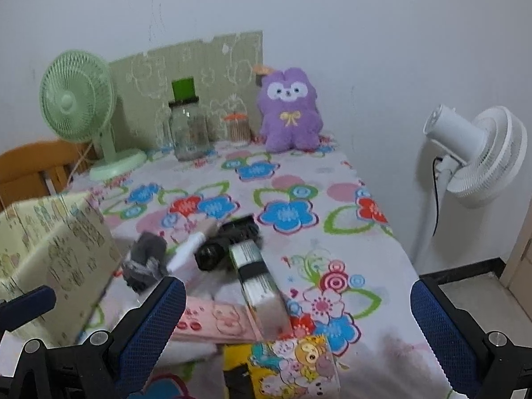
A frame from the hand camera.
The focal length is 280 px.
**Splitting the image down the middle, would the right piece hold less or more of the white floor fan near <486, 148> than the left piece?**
more

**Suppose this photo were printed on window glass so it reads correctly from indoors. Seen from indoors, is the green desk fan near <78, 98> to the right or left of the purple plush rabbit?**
left

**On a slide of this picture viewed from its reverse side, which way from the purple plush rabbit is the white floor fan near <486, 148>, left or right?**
left

